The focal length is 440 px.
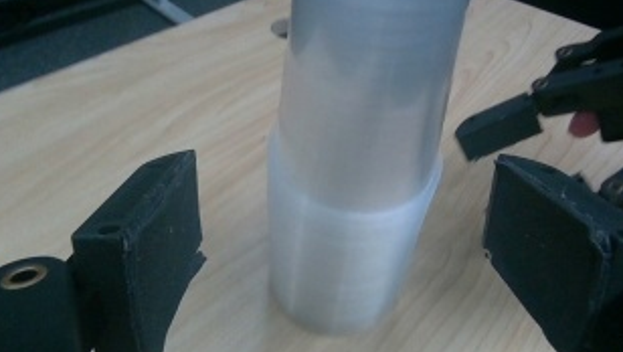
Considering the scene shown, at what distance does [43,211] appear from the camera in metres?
0.269

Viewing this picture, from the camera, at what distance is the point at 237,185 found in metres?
0.295

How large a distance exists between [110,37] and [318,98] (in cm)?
165.4

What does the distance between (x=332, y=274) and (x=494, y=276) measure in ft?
0.396

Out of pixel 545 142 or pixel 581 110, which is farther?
pixel 545 142

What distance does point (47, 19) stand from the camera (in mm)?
1620

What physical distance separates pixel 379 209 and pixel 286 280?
2.73 inches

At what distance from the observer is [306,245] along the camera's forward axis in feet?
0.578

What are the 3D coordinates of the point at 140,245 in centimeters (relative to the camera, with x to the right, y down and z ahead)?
(-2.8, 1.1, 7.1)

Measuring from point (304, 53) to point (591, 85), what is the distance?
0.490 ft

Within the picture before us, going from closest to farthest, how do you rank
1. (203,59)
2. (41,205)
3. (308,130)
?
1. (308,130)
2. (41,205)
3. (203,59)

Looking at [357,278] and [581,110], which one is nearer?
[357,278]

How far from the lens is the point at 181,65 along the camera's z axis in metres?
0.393

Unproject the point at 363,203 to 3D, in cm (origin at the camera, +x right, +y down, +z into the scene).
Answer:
(1.8, 1.0, 15.7)

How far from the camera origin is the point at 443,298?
24.3 cm

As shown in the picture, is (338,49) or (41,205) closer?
(338,49)

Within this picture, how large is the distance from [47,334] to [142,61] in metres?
0.383

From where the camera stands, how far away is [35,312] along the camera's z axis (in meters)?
0.057

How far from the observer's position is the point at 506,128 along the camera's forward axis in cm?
22.3

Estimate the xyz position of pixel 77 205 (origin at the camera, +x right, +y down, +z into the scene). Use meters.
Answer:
(-0.148, 0.018, 0.274)

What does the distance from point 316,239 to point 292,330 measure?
0.255 ft

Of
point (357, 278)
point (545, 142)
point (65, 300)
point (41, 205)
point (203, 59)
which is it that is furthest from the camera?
point (203, 59)

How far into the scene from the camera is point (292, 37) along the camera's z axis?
0.139m
